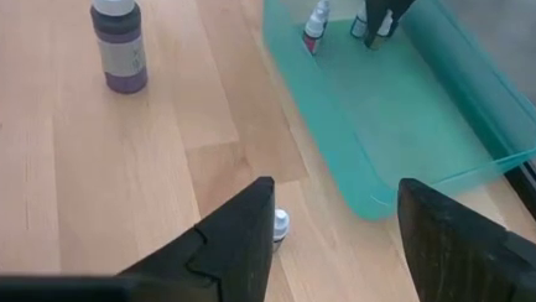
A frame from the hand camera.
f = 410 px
Q: In the camera image, if the gripper moves a little to the right, is it moving toward or away from the purple bottle at (114, 10)?
A: away from
Q: Turning the camera which way, right or left, would succeed in moving the teal tray at (414, 110) toward the centre of the frame?
A: right
